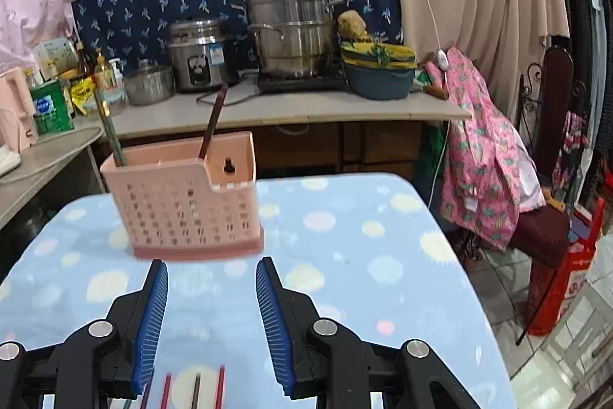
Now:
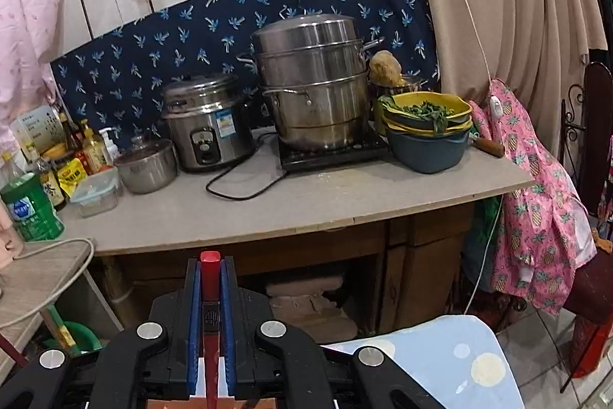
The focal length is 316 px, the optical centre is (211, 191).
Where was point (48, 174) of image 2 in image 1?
[63, 88]
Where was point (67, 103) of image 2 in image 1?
[83, 37]
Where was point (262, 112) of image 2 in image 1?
[249, 57]
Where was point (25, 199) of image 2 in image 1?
[47, 97]
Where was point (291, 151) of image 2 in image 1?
[267, 77]
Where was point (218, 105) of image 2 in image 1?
[212, 39]
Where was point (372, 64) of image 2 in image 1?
[339, 20]
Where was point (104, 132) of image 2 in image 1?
[113, 62]
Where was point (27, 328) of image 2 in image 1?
[45, 174]
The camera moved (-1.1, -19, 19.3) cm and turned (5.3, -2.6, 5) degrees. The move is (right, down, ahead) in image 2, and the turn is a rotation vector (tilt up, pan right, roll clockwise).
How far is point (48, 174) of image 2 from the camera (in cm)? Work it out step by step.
Same point in image 1: (63, 88)
Lens distortion: too large to triangulate
Estimated depth: about 94.6 cm
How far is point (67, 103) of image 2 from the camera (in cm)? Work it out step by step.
Same point in image 1: (83, 37)
Lens distortion: too large to triangulate
Estimated depth: about 119.7 cm
